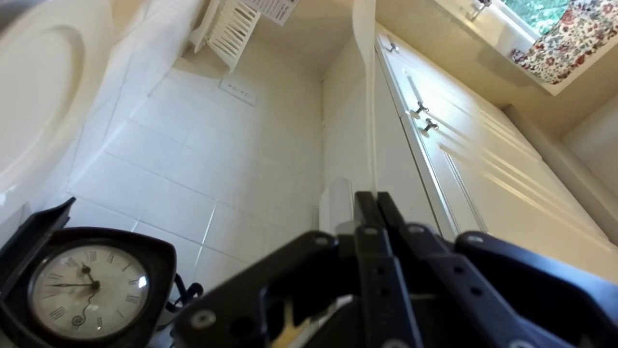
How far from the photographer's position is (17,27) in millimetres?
193

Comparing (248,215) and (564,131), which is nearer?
(248,215)

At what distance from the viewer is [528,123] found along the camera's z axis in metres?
1.37

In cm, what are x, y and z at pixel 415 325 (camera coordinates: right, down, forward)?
(2.2, 3.2, 7.5)

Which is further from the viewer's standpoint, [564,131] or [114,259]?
[564,131]

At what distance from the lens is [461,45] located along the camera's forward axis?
1322mm

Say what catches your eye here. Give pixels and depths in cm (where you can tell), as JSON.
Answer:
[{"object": "thin white utensil", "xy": [370, 87]}, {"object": "black clock", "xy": [92, 292], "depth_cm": 45.3}]

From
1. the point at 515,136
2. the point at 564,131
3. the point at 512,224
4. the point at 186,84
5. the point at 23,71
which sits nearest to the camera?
the point at 23,71

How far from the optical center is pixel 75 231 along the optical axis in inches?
18.81

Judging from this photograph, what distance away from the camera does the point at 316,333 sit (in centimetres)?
8.5

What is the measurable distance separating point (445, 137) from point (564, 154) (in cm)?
78.9

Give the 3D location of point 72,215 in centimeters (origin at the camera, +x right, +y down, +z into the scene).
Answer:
(-36.1, 6.2, 53.6)

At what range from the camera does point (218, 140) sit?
0.85 m

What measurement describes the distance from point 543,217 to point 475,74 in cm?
82.4

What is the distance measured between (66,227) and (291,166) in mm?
555

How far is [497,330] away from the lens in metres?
0.07

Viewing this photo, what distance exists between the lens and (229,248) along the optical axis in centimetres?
65.6
